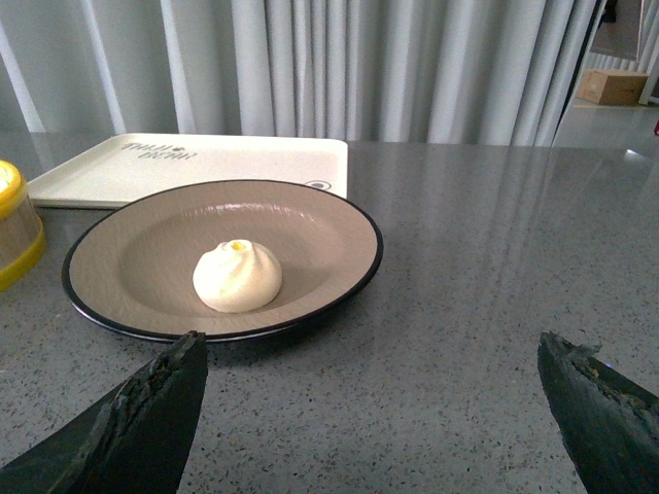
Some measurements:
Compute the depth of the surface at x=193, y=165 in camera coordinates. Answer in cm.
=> Approximately 57.8 centimetres.
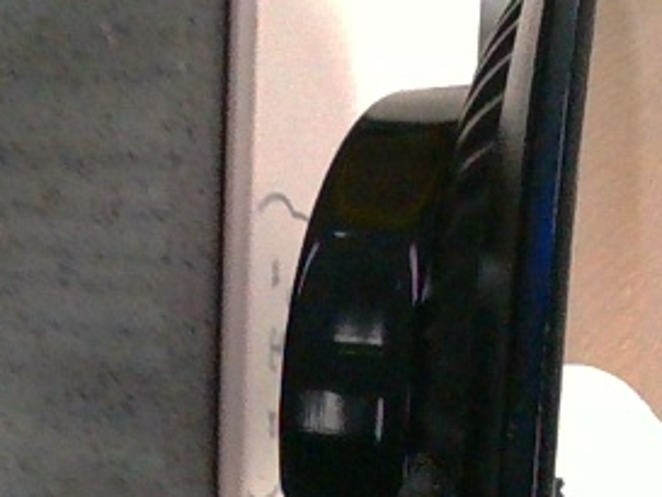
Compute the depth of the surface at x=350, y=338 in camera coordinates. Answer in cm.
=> Approximately 12.2 centimetres.
